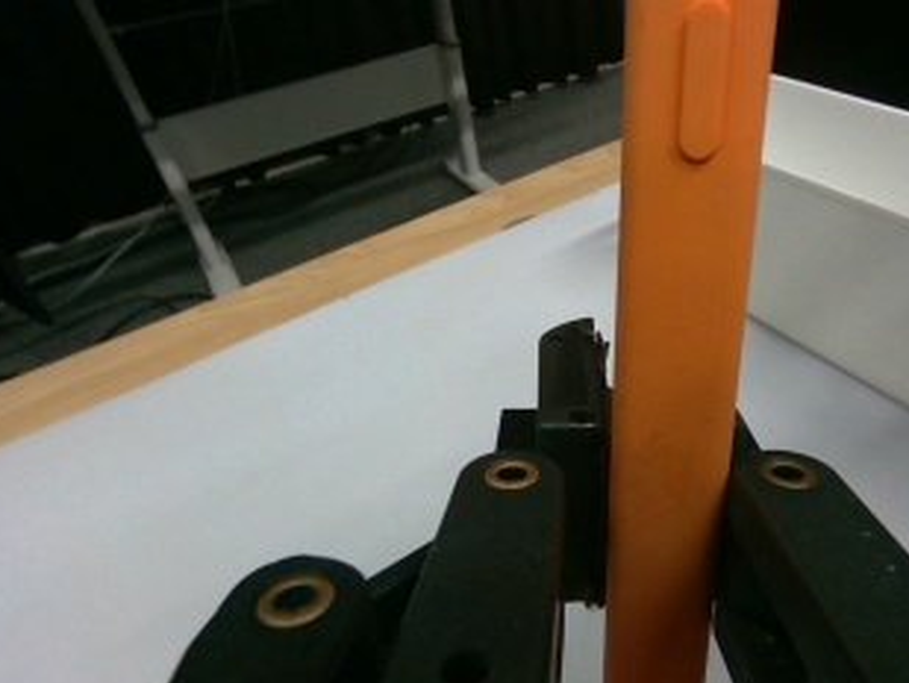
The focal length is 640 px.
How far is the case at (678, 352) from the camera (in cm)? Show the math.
Actual size ≈ 1.4 cm
Opposite edges: (616, 350), (739, 355)
Size in pixels = √((739 - 616)² + (355 - 350)²) = 123 px
Depth = focal length × actual size / size in pixels = 640 × 1.4 / 123 = 7.3 cm
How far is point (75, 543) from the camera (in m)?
0.277
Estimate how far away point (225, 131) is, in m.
1.504
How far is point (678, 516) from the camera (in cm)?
7.6
